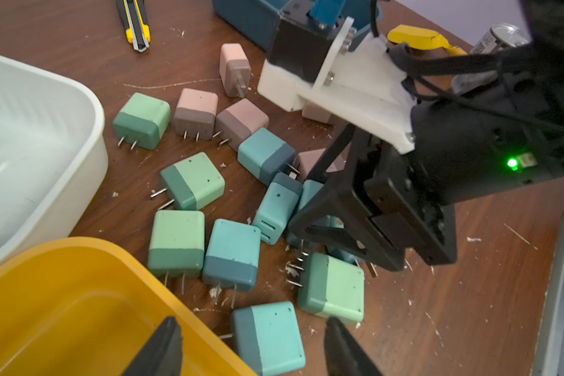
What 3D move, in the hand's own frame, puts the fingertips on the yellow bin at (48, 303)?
135 mm to the left; 71 mm down; 63 mm forward
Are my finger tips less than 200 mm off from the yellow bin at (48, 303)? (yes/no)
yes
